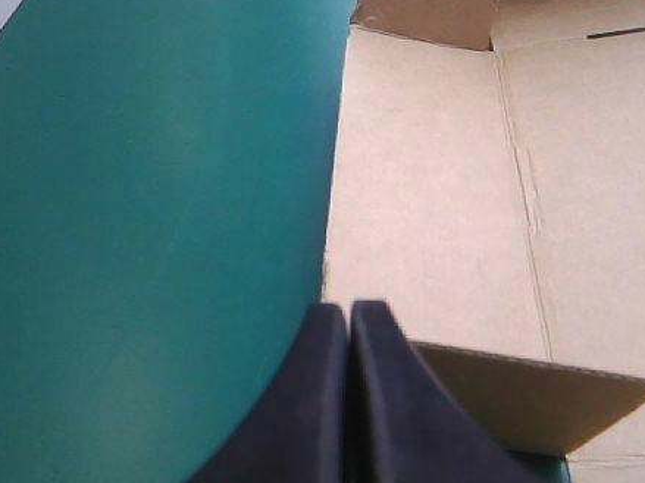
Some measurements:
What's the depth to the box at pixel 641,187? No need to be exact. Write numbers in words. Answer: Thirty-six centimetres
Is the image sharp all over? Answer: No, the gripper is blurry
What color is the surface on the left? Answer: Dark teal green
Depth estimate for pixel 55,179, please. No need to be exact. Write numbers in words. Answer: Forty-four centimetres
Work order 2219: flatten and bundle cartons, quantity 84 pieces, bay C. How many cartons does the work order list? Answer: 84 pieces
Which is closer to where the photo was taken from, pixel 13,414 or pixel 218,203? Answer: Pixel 13,414
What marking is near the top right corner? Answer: A short black line
